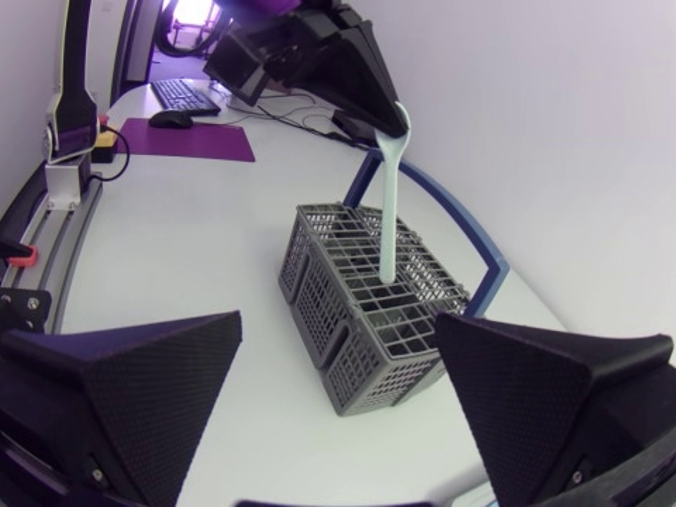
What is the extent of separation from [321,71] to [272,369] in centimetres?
28.7

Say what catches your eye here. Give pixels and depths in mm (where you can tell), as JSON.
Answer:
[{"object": "basket", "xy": [327, 302], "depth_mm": 312}, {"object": "pale green utensil", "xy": [386, 199]}]

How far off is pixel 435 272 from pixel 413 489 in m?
0.24

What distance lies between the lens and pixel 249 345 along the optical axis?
13.25 inches

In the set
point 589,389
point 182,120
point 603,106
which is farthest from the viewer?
point 182,120

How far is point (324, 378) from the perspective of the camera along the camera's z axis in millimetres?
325

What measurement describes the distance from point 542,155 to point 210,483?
2.806ft

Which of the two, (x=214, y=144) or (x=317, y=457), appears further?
(x=214, y=144)

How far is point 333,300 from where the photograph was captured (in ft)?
0.99

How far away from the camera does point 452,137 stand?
2.934 feet

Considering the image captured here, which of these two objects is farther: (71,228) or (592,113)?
(592,113)

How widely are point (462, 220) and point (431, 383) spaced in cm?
21.2

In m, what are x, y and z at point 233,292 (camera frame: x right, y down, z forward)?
(-0.132, 0.050, 0.389)

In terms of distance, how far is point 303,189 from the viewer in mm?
673

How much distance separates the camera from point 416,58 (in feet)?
3.27

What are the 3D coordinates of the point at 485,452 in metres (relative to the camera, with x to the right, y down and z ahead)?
(0.040, 0.055, 0.068)

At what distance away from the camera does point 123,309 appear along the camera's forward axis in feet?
0.99

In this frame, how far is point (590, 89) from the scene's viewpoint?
0.48 m
